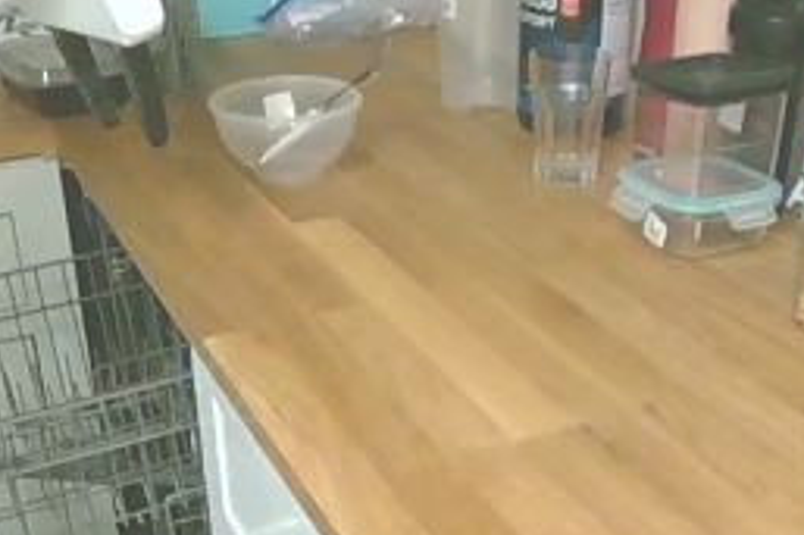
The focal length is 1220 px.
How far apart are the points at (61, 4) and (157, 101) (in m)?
0.105
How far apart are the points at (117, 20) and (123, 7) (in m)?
0.010
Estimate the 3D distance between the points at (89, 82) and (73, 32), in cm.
4.3
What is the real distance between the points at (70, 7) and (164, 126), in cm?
11.5
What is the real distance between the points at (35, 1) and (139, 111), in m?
0.134
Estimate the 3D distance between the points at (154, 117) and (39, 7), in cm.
13.8
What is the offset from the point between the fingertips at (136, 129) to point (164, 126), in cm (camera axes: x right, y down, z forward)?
3.3, 0.5, -3.9
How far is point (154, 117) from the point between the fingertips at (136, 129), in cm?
5.6
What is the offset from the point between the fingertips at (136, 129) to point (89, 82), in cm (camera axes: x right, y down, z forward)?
-4.1, -4.1, 0.1
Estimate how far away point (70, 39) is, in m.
1.023
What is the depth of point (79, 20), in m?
0.959
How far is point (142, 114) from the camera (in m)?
0.986
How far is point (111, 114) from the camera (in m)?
1.067
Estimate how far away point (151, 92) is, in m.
0.983
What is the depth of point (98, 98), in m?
1.055
